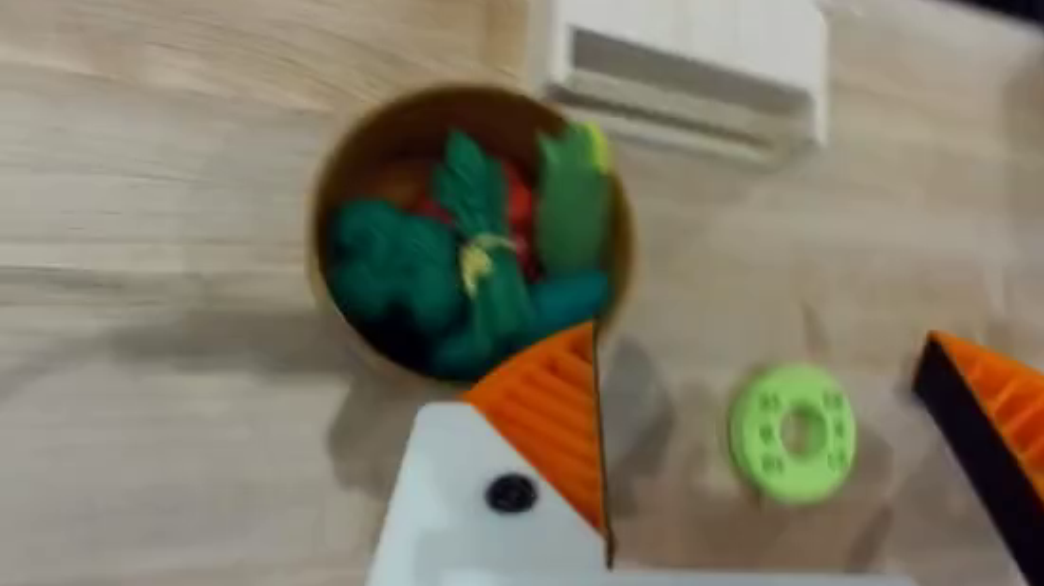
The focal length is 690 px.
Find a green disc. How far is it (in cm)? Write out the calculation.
Position in the image: (790, 401)
Endpoints: (792, 366), (792, 501)
Apparent span = 501 − 366 = 135 px
True span ≈ 8.4 cm
Depth = focal length × true span / apparent span = 690 × 8.4 / 135 = 42.9 cm
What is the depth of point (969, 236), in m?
0.550
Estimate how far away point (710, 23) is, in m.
0.406
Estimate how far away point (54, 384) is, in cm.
30.4
